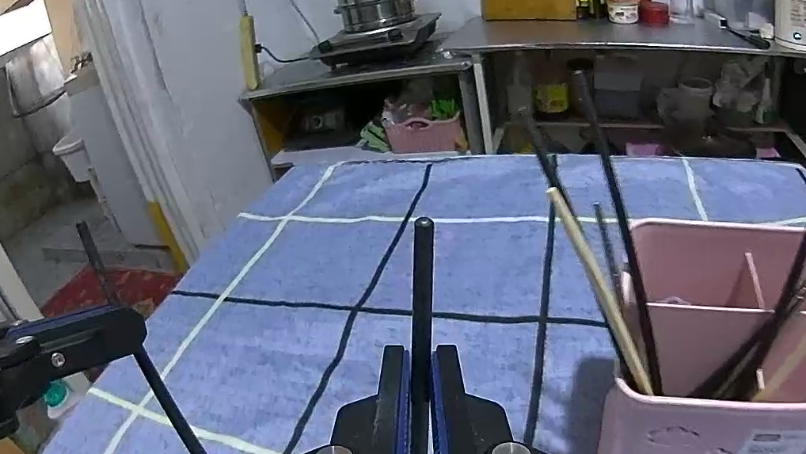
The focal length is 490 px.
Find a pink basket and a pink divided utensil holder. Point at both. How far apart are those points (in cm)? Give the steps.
Pink basket: at (415, 135), depth ~ 134.8 cm
Pink divided utensil holder: at (714, 281), depth ~ 23.7 cm
Difference across the image ~ 36.0 cm
Depth difference = 134.8 - 23.7 = 111.1 cm
Straight-line distance = sqrt(difference across the image**2 + depth difference**2) = sqrt(36.0**2 + 111.1**2) = 116.8 cm
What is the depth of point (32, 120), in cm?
265.7
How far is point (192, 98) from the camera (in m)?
1.246
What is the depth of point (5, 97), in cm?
247.5
